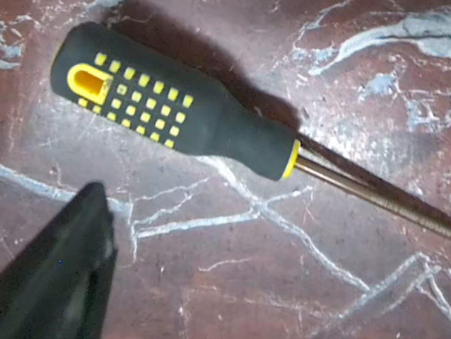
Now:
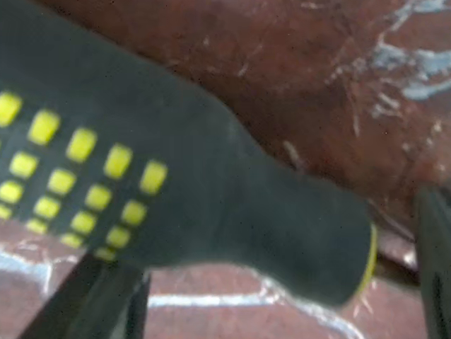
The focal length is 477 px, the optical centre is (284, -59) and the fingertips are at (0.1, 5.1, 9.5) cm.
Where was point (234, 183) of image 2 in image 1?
[223, 108]
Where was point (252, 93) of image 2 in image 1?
[236, 79]
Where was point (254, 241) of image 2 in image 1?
[235, 137]
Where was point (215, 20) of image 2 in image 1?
[217, 43]
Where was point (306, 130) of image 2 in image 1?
[264, 98]
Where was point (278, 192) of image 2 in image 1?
[246, 116]
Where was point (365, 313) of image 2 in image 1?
[309, 220]
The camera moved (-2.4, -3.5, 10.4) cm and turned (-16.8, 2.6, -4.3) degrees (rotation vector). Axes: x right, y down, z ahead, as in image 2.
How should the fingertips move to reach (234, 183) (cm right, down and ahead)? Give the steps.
Match in image 1: (223, 108)
Lens distortion: small
Without the rotation = (223, 108) rotated by (16.8, -2.6, 4.3) degrees = (198, -43)
Parallax in y = -43 - 183 = -226 px
Pixels from centre = -43 - (-59) = 16 px
Depth = (focal length * move down - pixels from centre * move ahead) / parallax = (477 * (-3.5) - 16 * 10.4) / (-226) = (-1669.5 - 166.4) / (-226) = -1835.9 / (-226) = 8.1 cm
Right of the camera ~ -0.9 cm
Down from the camera ~ 3.8 cm
Offset = (right, down, depth) - fingertips = (-0.9, 3.8, 8.1) - (0.1, 5.1, 9.5) = (-1.0, -1.3, -1.4) cm
Is that point where the fingertips would close? maybe
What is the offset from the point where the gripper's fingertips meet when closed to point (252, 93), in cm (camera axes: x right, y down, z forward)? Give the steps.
Match in image 1: (236, 79)
Lens distortion: small
Without the rotation = (236, 79) rotated by (16.8, -2.6, 4.3) degrees = (211, -69)
Parallax in y = -69 - 93 = -162 px
Pixels from centre = -69 - (-59) = -10 px
Depth = (focal length * move down - pixels from centre * move ahead) / parallax = (477 * (-3.5) - (-10) * 10.4) / (-162) = (-1669.5 - (-104)) / (-162) = -1565.5 / (-162) = 9.7 cm
Right of the camera ~ -0.7 cm
Down from the camera ~ 2.9 cm
Offset = (right, down, depth) - fingertips = (-0.7, 2.9, 9.7) - (0.1, 5.1, 9.5) = (-0.8, -2.2, 0.2) cm
Is that point where the fingertips would close? no
